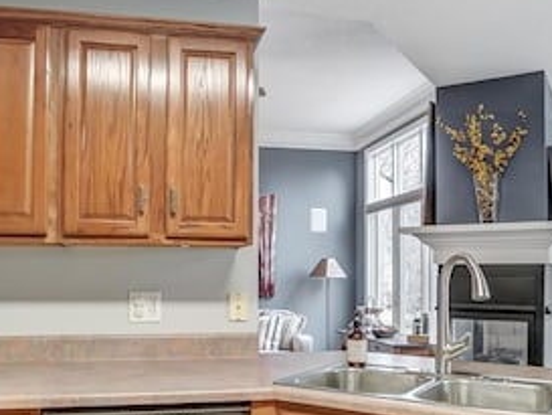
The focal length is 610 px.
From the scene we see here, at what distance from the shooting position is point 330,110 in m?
5.54

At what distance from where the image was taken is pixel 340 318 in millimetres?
6496

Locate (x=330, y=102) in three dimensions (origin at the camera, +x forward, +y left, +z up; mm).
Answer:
(5246, -448, 858)

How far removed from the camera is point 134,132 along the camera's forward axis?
2269 millimetres

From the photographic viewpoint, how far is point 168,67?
7.62ft

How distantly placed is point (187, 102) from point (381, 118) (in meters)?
3.67

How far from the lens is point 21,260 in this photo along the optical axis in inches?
95.3

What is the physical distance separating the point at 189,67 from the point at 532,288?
2240mm

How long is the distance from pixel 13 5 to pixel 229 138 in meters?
1.03

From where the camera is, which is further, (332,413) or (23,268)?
(23,268)

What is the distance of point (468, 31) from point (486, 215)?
1.03 meters

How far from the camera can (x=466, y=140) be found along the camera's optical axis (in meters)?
3.68

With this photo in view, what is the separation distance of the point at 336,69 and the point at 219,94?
7.04 feet

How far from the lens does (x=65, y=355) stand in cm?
239

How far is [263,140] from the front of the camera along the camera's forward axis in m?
6.50

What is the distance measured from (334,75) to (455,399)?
2916 mm

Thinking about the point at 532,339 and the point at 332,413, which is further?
the point at 532,339

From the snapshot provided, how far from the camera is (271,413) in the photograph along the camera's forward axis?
1.87m

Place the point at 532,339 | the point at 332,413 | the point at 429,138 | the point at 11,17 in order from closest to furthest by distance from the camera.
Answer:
the point at 332,413 → the point at 11,17 → the point at 532,339 → the point at 429,138

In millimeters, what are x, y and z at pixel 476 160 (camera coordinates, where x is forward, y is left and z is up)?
(3585, -1141, 253)

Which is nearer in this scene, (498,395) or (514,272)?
(498,395)

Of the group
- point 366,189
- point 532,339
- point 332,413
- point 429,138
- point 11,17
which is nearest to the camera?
point 332,413

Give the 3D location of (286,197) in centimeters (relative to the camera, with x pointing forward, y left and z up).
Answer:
(653, -10, 9)
